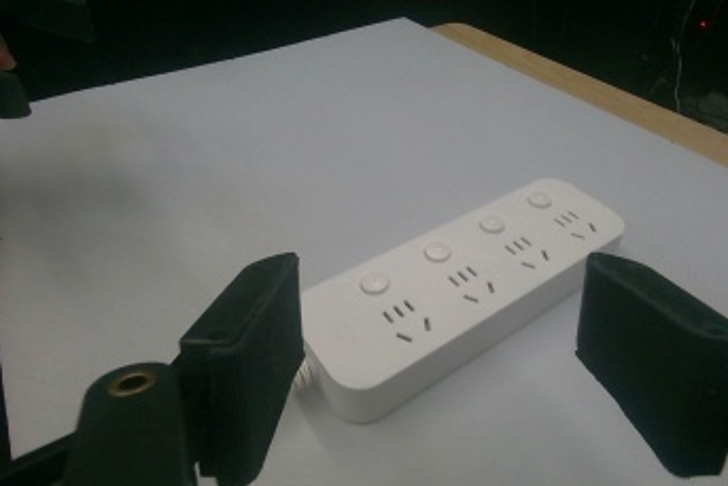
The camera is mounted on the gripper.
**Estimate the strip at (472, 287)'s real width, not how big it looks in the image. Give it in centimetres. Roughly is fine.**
7 centimetres

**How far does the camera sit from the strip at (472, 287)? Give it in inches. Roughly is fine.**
10 inches

